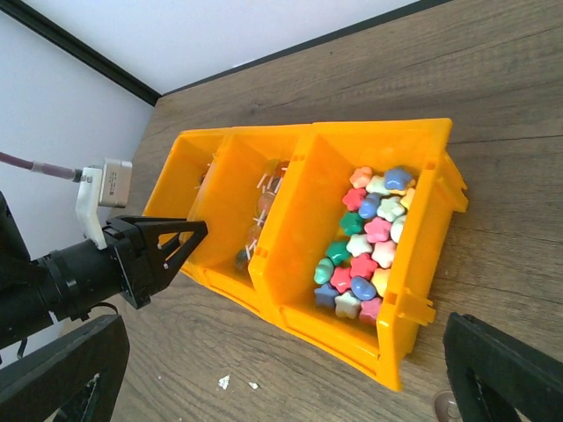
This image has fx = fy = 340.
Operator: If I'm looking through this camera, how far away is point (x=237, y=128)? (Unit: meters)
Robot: 0.387 meters
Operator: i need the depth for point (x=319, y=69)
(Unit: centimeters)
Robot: 45.8 centimeters
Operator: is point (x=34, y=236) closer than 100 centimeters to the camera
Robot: Yes
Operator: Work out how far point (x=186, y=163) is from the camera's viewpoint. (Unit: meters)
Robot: 0.486 meters
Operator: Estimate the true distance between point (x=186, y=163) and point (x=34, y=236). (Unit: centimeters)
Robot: 44.3 centimeters
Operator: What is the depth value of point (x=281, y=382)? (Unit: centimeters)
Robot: 32.2 centimeters
